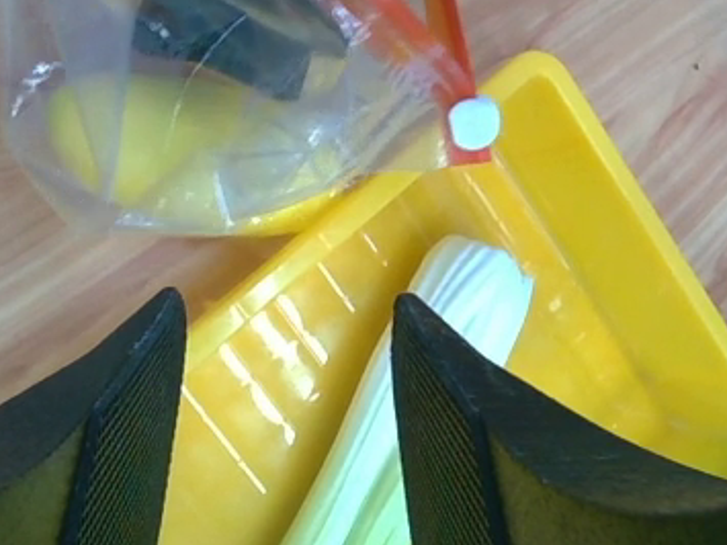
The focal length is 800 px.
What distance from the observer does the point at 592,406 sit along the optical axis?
1.454 feet

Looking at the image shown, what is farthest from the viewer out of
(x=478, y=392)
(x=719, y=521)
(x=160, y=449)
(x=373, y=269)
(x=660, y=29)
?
(x=660, y=29)

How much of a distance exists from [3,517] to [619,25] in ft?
1.52

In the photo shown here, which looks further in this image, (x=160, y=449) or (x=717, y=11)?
(x=717, y=11)

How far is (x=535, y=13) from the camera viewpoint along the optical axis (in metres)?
0.43

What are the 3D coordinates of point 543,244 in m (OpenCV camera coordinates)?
(0.093, -0.015, 0.428)

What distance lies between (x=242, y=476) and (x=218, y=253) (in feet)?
0.32

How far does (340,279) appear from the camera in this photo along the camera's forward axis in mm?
377

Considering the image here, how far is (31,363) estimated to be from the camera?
0.32 meters

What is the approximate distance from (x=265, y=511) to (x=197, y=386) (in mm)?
64

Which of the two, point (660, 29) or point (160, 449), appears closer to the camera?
point (160, 449)

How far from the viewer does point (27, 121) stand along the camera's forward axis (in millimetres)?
312

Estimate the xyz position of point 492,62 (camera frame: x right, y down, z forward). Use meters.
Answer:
(0.067, -0.111, 0.420)

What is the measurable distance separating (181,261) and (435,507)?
0.25 metres

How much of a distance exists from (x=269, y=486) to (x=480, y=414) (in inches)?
11.23

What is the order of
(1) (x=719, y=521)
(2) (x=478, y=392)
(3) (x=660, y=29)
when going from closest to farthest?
1. (1) (x=719, y=521)
2. (2) (x=478, y=392)
3. (3) (x=660, y=29)

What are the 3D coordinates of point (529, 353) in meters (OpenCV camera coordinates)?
(0.084, 0.041, 0.425)

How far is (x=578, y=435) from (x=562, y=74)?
302mm

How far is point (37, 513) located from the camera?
0.215 feet

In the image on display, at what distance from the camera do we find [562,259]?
1.417 ft

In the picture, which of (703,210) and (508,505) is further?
(703,210)

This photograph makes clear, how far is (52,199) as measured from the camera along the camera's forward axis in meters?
0.31

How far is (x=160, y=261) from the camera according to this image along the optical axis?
0.34 m
